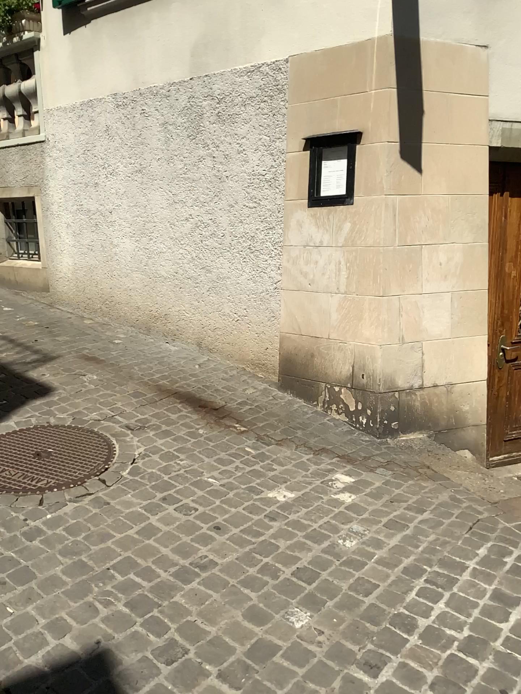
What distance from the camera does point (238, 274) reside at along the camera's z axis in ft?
14.2

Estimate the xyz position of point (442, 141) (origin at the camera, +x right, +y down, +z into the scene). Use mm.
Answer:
(1114, -1259, 3572)

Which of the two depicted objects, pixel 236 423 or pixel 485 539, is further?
pixel 236 423

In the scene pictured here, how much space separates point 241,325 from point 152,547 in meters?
2.34

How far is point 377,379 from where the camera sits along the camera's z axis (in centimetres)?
368

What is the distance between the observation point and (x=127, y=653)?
1.78m

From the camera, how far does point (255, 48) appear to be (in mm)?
3904

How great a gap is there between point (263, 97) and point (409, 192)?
4.04 ft

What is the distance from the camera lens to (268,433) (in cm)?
350

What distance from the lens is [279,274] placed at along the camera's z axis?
13.2 feet

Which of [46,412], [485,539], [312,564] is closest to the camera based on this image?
[312,564]

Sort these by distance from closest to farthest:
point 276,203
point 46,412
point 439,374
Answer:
1. point 46,412
2. point 439,374
3. point 276,203

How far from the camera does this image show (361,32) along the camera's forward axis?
11.3 feet

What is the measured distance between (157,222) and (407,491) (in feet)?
9.79

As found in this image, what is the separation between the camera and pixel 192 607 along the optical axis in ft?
6.51

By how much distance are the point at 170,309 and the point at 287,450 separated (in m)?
1.98

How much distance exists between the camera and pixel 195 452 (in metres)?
3.15

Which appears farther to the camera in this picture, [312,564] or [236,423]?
[236,423]

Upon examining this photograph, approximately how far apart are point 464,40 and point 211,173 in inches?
74.0

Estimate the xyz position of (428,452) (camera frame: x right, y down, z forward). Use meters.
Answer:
(1.00, 0.65, 3.48)

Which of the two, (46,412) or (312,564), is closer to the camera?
(312,564)

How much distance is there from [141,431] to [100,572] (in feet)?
4.11

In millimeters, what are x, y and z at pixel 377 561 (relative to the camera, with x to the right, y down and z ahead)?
(454, 851, 2277)
